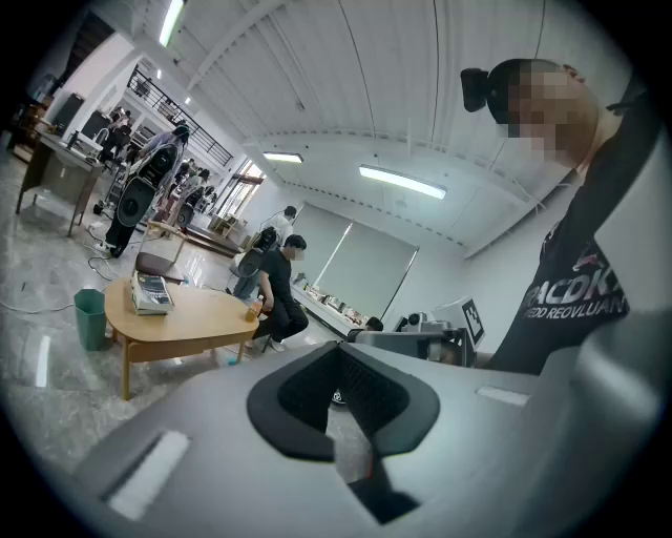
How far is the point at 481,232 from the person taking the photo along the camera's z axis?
2.191 metres

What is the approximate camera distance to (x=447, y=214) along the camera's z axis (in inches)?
93.95

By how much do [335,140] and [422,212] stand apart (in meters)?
2.058

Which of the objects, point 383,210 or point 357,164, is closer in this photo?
point 357,164

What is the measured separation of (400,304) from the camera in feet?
10.574

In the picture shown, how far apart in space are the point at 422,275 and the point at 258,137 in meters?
4.907

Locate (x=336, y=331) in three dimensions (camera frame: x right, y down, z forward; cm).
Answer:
(2.4, 146.7, 339.5)

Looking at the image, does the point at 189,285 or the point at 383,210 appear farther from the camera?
the point at 383,210

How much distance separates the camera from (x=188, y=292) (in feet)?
2.805

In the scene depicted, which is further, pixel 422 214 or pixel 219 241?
pixel 219 241

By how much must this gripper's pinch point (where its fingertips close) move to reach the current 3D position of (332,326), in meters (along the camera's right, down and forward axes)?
(-0.078, 1.305, 3.330)

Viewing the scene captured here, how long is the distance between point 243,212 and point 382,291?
5558 mm

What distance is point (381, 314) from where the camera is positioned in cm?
334.4

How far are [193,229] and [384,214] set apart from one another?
4.827 meters

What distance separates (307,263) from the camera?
13.862 ft

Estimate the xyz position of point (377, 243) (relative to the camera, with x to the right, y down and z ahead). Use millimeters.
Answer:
(1017, -554, 3744)

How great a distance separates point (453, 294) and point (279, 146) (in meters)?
4.978

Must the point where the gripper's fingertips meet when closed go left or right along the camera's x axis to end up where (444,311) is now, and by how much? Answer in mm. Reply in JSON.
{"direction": "right", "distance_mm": 137}

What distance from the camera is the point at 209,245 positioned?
11.298ft

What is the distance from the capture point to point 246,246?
4.753 metres

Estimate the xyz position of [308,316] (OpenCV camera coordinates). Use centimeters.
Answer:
(-61.9, 115.4, 347.9)

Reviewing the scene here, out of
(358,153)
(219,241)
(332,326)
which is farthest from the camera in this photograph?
(219,241)

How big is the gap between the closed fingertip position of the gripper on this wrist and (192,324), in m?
0.990

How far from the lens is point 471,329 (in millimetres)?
150

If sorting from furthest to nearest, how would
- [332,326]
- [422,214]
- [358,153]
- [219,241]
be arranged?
[219,241], [332,326], [422,214], [358,153]

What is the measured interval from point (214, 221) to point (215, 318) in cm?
541.5

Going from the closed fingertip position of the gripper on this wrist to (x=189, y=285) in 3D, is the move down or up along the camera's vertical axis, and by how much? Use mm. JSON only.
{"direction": "down", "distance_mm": 209}
